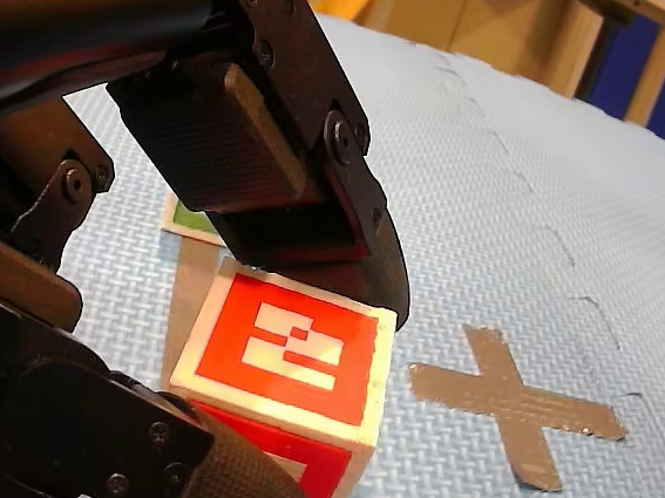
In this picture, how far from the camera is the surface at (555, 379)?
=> 22.7 cm
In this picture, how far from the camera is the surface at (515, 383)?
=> 21.8 cm
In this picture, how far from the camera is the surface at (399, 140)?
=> 36.6 cm
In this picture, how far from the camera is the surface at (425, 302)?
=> 24.1 cm
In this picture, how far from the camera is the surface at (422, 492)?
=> 16.9 cm
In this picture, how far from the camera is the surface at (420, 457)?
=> 17.8 cm
